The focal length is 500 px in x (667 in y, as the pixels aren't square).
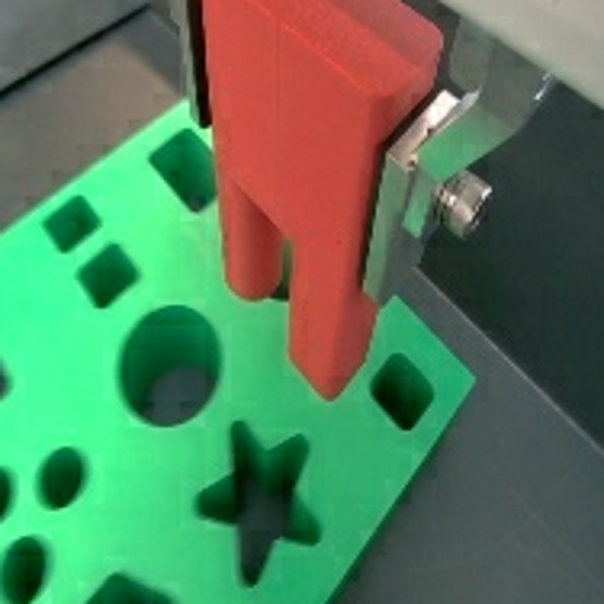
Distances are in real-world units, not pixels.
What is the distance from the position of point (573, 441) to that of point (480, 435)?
56 millimetres

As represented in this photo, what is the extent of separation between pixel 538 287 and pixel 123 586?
254 millimetres

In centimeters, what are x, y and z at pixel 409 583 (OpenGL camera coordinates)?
(5.5, -10.9, -26.7)

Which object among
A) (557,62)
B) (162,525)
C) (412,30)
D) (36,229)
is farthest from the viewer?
(36,229)

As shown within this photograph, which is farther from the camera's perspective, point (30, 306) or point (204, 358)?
point (204, 358)

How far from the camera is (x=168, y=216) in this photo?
29.4cm

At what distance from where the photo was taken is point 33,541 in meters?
0.22

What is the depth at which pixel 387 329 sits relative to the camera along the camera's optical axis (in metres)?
0.27

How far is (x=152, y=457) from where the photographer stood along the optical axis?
23.2 centimetres

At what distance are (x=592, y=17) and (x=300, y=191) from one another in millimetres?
77

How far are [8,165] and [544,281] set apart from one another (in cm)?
38.0

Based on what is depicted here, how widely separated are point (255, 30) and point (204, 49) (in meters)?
0.03

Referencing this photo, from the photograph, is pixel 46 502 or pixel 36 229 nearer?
pixel 46 502

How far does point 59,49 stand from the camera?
41.8cm

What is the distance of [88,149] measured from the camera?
1.248 ft

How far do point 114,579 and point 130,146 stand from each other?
19.7cm

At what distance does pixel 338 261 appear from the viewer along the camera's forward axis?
134 millimetres

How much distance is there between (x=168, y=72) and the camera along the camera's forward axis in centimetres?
42.5

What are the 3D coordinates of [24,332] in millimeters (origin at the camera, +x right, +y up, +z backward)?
(-146, -12, -255)

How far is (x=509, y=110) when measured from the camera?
91 millimetres

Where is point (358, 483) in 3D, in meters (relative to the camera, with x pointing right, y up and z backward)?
(0.026, -0.063, -0.236)

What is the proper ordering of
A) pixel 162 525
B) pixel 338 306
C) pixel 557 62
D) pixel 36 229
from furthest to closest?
1. pixel 36 229
2. pixel 162 525
3. pixel 338 306
4. pixel 557 62

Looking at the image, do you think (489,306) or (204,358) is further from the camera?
(489,306)
